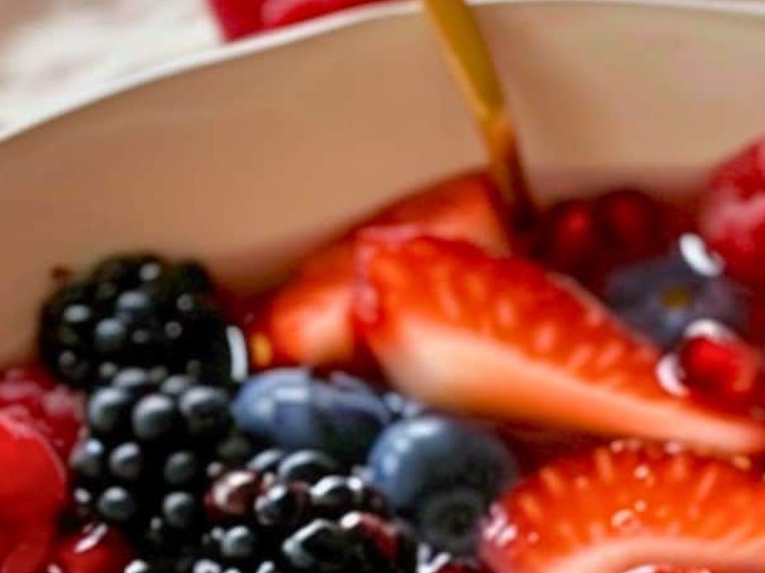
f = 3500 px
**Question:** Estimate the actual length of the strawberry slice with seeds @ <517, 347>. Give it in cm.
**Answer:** 3.5

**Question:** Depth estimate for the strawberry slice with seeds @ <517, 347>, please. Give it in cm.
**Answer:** 28.0

